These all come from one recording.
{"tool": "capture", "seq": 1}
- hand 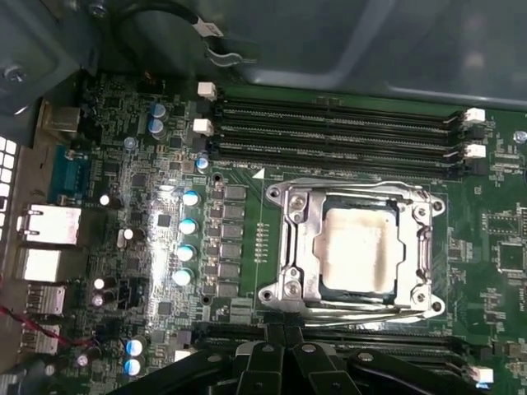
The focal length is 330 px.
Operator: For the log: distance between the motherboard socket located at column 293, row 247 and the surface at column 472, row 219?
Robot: I get 10.8 cm.
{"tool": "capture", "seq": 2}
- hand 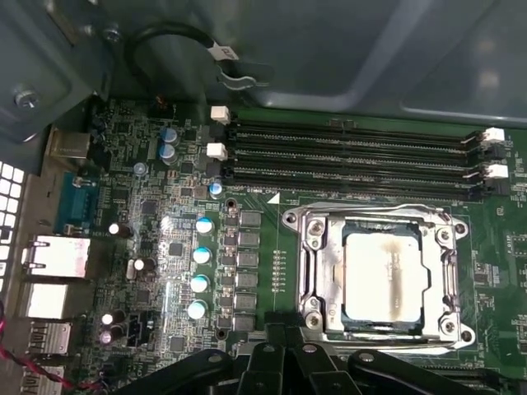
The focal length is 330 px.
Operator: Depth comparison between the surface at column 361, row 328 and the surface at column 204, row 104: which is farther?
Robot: The surface at column 204, row 104, by depth.
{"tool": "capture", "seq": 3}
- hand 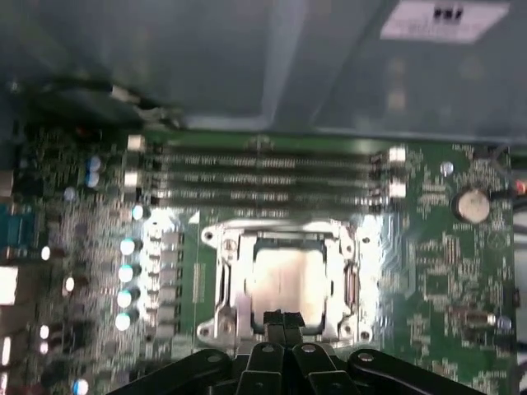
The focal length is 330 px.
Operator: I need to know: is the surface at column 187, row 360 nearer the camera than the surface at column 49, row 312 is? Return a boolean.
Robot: True
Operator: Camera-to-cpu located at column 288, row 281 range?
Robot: It's roughly 18.8 cm from the lens.
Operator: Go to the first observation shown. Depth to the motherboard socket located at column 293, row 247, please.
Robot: It's 17.7 cm away.
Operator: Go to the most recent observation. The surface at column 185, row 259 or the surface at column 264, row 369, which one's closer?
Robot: It's the surface at column 264, row 369.
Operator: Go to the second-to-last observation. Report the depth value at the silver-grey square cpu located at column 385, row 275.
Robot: Approximately 16.7 cm.
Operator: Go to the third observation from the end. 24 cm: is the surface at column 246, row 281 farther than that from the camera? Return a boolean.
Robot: False
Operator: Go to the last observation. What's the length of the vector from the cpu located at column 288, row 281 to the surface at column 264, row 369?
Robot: About 9.1 cm, straight-line.
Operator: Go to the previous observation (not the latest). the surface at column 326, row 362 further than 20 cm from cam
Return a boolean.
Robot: False
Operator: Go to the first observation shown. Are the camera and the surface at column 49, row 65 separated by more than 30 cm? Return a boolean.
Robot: False
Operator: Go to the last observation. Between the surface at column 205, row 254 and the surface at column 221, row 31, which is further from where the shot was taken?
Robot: The more distant is the surface at column 205, row 254.
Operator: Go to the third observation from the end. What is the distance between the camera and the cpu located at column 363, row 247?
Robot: About 17.6 cm from the camera.
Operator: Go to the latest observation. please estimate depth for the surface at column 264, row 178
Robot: The camera is 19.9 cm from the surface at column 264, row 178.
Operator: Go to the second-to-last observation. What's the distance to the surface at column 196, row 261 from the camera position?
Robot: Depth: 16.2 cm.
